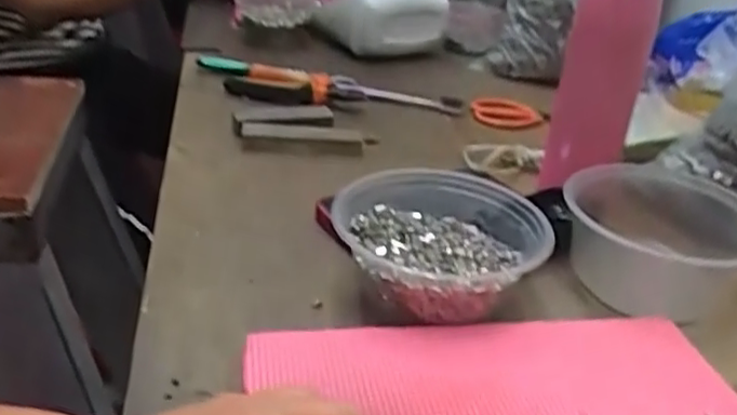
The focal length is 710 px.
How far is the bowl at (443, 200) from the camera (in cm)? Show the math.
Opposite edges: (337, 234), (554, 234)
Physical span ≈ 14.6 cm
Span in the image = 554 − 337 = 217 px
Depth = focal length × physical span ÷ span in the image = 710 × 14.6 ÷ 217 = 47.8 cm
